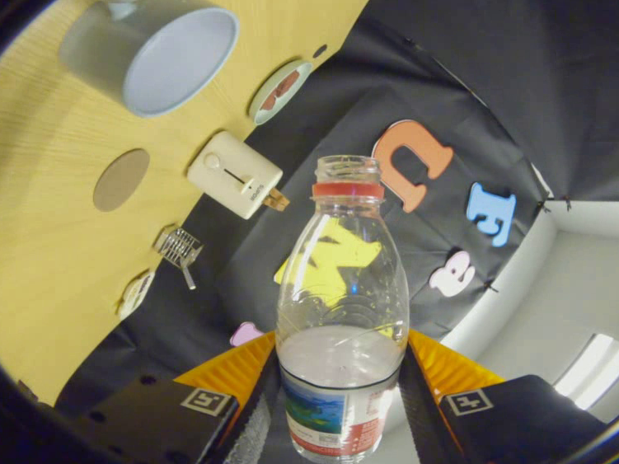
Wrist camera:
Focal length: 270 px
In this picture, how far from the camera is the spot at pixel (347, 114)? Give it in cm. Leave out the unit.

79.0

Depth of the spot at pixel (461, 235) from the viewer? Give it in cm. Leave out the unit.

105.5

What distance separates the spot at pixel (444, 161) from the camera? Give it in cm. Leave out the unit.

91.7

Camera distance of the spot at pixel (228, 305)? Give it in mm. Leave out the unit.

922

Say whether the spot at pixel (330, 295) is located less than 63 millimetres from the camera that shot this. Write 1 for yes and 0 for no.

0

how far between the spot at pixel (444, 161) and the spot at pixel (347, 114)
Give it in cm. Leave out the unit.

43.8

